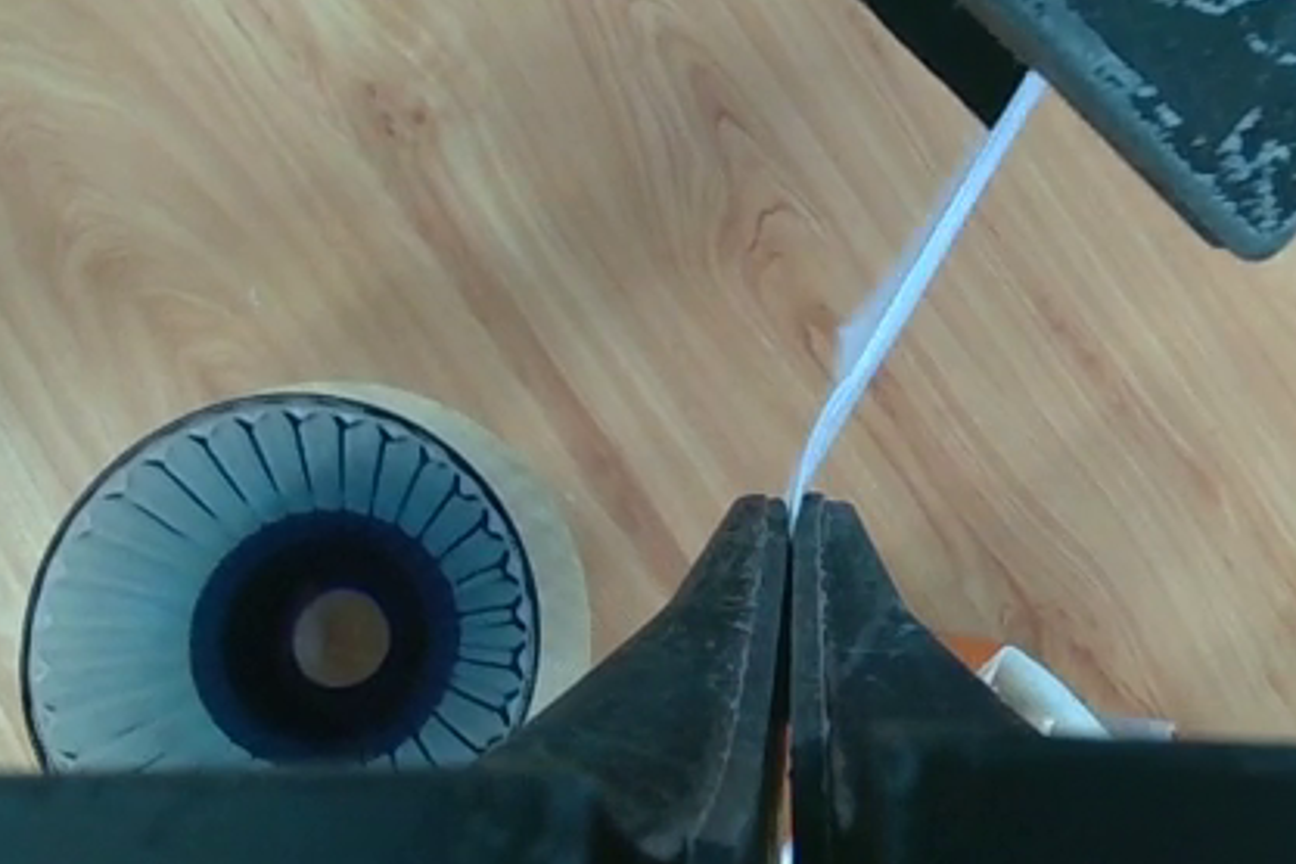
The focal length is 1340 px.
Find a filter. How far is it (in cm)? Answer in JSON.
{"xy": [312, 607], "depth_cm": 32.4}
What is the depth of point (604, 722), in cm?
8.4
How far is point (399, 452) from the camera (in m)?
0.28
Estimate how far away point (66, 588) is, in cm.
25.3
